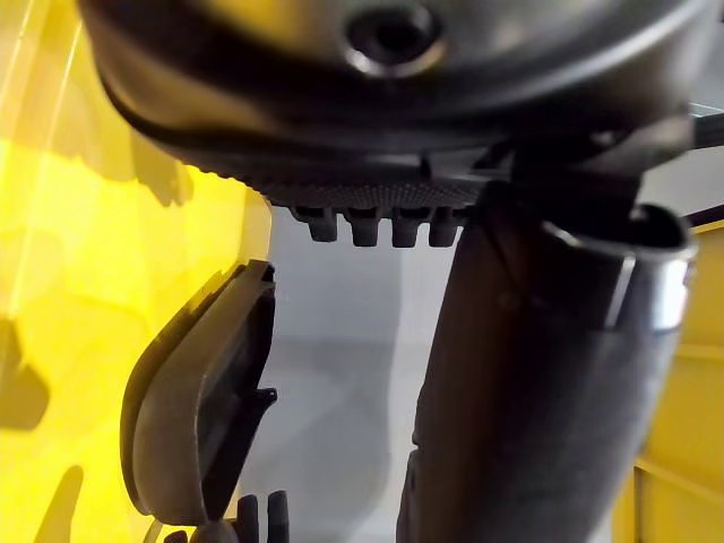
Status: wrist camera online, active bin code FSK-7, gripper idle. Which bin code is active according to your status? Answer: FSK-7
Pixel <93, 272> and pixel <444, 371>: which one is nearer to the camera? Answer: pixel <444, 371>
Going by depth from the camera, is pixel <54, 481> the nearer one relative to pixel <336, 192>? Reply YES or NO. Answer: NO
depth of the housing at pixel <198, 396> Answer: around 0.191 metres
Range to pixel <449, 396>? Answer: around 0.065 metres
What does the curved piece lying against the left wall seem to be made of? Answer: It seems to be made of dark, hard plastic.
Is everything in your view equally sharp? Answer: No, the parts closest to the camera at the top are blurry, while some parts further away look sharper.
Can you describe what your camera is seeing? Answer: I see several dark, plastic-looking parts, including a rounded one at the top and a tube-like one on the right, with bright yellow walls on the sides and a grey surface behind them.
